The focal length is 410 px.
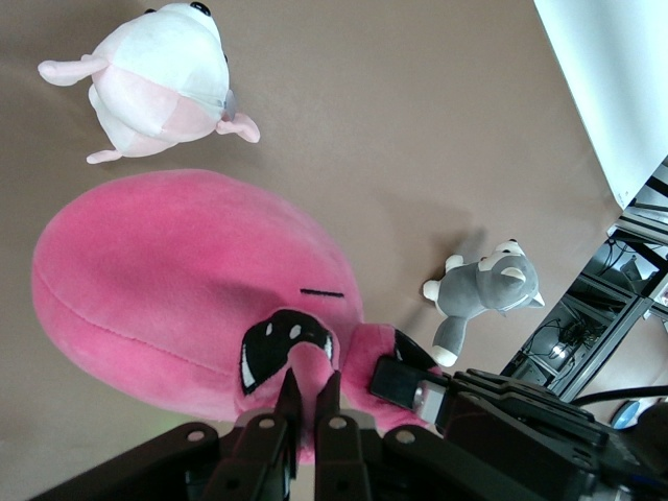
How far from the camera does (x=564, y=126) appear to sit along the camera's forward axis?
81.8 centimetres

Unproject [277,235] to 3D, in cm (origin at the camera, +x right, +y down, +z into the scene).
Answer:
(-3.5, -1.1, 23.3)

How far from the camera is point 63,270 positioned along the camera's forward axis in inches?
7.68

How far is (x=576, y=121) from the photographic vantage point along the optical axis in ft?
2.731

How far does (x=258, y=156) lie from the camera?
531 mm

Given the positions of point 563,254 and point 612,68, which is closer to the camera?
point 612,68

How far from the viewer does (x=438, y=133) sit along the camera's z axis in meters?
0.664

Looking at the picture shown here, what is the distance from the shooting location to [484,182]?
2.524 ft

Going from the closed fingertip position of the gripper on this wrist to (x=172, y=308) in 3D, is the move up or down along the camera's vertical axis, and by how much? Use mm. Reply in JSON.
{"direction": "up", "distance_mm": 34}

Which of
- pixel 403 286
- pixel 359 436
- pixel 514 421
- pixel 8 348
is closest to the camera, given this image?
pixel 359 436

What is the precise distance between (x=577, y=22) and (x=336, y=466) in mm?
875

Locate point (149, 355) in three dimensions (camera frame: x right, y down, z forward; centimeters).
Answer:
(-9.7, 5.2, 20.8)

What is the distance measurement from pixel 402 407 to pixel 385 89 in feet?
1.521

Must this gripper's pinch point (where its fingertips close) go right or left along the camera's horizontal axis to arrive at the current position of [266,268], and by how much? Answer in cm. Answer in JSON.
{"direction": "left", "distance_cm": 2.9}

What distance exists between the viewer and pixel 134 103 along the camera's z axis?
12.02 inches

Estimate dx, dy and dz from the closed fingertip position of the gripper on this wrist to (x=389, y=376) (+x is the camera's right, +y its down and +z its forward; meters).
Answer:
(0.045, 0.017, 0.101)

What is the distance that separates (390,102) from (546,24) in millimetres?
328

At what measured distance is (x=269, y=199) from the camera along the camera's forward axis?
0.261 meters

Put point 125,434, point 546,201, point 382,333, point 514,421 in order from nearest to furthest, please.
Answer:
point 514,421, point 382,333, point 125,434, point 546,201

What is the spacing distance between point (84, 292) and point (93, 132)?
12.29 inches

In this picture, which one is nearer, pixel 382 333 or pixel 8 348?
pixel 382 333

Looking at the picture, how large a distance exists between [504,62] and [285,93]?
0.396 metres

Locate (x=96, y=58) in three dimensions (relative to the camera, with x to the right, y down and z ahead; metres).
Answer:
(-0.175, -0.143, 0.291)

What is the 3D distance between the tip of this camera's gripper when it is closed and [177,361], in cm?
8.7

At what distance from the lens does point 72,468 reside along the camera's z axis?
1.937 ft

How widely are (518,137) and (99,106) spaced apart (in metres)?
0.691

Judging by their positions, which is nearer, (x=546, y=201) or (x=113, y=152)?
(x=113, y=152)
